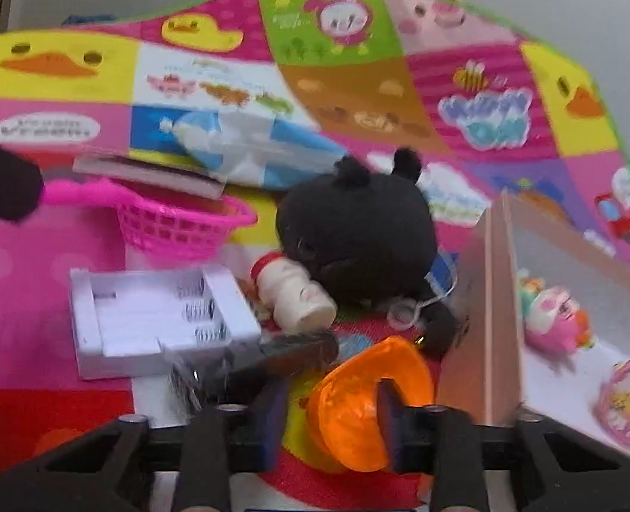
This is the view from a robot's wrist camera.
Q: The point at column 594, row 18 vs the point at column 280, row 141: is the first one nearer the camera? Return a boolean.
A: False
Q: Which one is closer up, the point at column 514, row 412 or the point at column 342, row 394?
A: The point at column 514, row 412.
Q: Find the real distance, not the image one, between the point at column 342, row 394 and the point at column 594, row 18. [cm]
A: I'd say 117.2 cm.
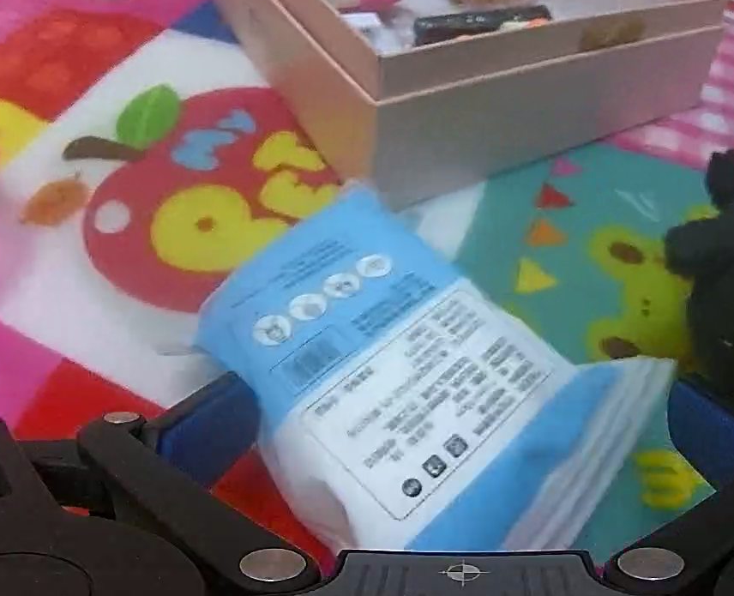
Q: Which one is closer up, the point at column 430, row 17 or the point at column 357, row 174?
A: The point at column 357, row 174.
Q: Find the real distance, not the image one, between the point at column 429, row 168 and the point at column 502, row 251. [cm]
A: I'd say 4.1 cm.
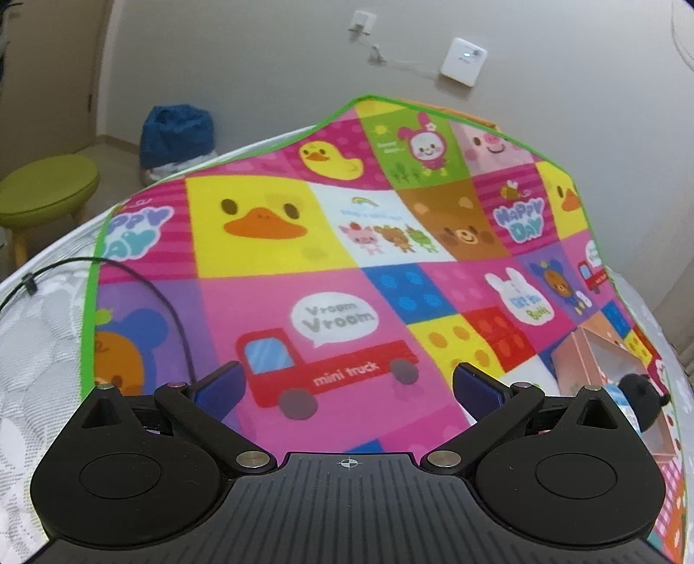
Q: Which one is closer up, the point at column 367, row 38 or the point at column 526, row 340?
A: The point at column 526, row 340.
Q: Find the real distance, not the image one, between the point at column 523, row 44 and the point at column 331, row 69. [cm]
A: I'd say 74.5 cm.
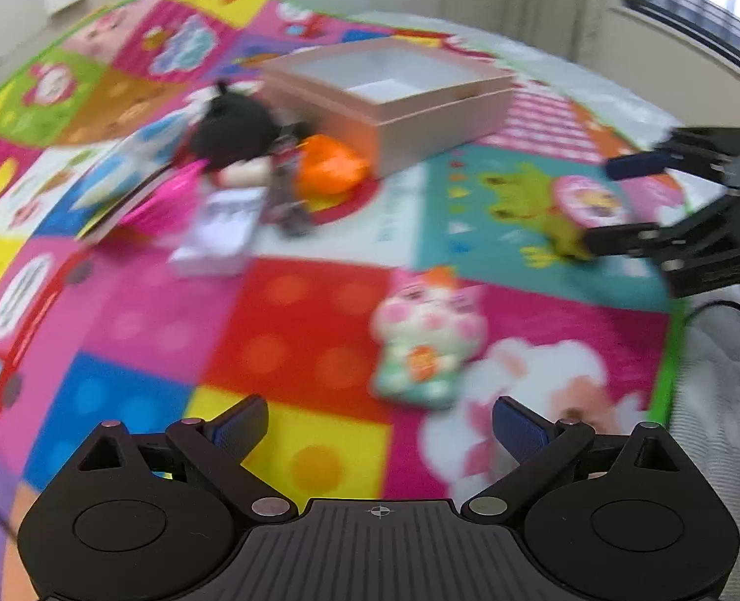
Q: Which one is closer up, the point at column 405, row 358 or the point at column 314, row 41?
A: The point at column 405, row 358.
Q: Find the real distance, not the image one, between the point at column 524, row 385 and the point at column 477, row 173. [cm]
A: I'd say 19.8 cm.
